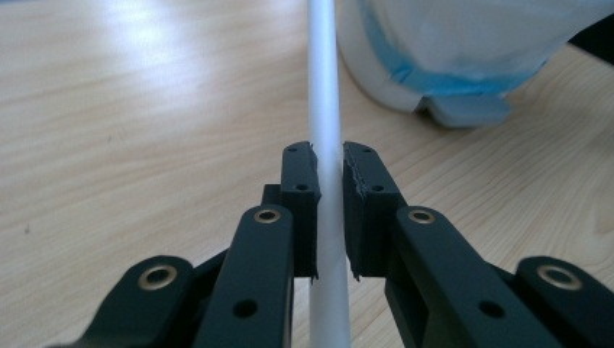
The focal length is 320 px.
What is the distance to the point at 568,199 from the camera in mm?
255

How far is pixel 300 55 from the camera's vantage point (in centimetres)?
33.2

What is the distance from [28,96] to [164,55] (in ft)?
0.372

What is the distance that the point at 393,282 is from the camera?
0.263 feet

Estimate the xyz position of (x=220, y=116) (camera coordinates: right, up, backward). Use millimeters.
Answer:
(-72, 48, -263)

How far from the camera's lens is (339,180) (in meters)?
0.109

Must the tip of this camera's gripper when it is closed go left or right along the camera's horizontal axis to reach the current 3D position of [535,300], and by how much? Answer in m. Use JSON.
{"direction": "right", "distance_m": 0.037}

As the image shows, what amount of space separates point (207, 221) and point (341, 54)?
234 millimetres

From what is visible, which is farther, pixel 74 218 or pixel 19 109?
pixel 19 109

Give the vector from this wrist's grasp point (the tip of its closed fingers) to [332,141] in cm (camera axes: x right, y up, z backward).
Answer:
(0.4, 0.7, -0.3)

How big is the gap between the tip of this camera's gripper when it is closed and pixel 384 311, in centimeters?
12.0

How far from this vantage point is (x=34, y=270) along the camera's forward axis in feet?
0.569

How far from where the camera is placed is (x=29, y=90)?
25.4cm

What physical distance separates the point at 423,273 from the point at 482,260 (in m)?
0.012

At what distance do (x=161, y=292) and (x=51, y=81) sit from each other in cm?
29.8

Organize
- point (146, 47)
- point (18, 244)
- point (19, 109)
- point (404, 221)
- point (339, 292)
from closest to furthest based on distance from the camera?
1. point (404, 221)
2. point (339, 292)
3. point (18, 244)
4. point (19, 109)
5. point (146, 47)

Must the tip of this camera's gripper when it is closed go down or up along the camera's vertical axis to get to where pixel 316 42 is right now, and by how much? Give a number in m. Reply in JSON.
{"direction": "up", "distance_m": 0.049}

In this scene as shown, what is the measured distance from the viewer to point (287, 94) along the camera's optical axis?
290 millimetres

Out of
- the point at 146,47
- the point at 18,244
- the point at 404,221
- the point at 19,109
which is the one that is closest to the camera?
the point at 404,221

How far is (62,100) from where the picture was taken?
0.252 meters

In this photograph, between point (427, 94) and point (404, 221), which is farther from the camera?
point (427, 94)

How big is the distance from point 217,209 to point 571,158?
1.028ft

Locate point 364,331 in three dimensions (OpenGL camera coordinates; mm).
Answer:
(32, -88, -175)

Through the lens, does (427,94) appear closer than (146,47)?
Yes

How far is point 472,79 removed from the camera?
259 mm

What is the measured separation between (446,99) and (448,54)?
48 millimetres

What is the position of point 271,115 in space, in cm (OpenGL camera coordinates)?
(-3.0, 5.1, -27.1)
